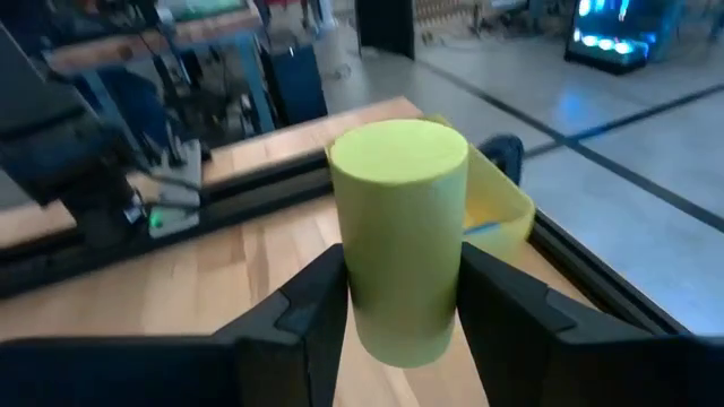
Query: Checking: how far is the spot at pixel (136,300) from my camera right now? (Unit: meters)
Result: 0.334
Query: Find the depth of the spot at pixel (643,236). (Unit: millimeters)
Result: 1323
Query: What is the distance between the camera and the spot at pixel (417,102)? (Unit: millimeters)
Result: 2449
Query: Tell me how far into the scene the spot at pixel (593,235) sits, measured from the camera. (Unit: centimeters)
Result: 135.9
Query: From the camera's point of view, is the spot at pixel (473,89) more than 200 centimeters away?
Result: Yes
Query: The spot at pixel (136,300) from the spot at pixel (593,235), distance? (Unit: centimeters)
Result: 148.9
